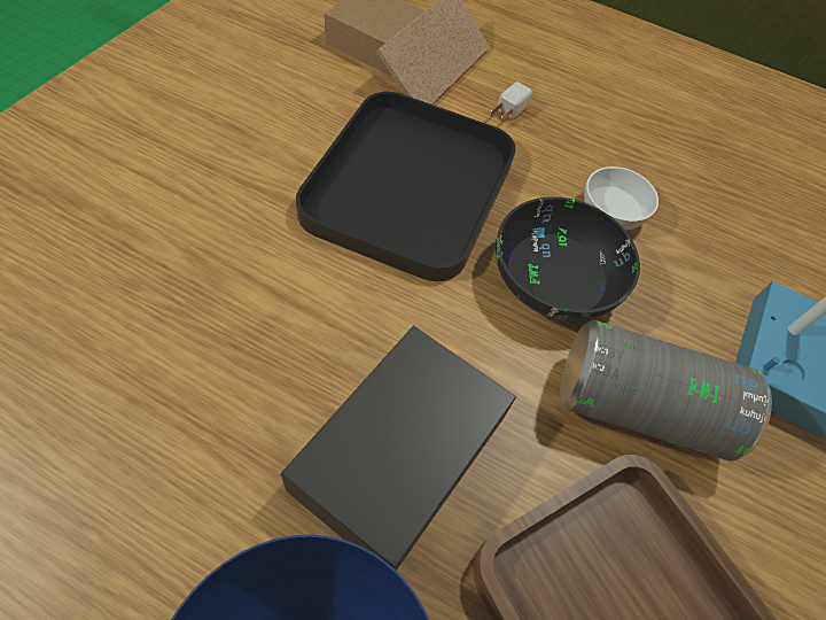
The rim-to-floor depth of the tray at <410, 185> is 1.6cm.
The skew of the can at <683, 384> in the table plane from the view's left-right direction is 17°.
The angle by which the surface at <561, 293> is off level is 0°.
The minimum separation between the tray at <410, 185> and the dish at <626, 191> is 7.0cm.
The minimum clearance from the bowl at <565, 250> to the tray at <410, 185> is 1.8cm.
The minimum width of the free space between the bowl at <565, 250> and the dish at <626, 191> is 1.3cm.
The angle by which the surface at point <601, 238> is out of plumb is 30°.
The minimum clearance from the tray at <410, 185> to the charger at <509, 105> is 2.2cm.
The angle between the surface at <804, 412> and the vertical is 0°.
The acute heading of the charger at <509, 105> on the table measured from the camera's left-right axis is 51°.
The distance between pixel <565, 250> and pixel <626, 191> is 10.4cm.
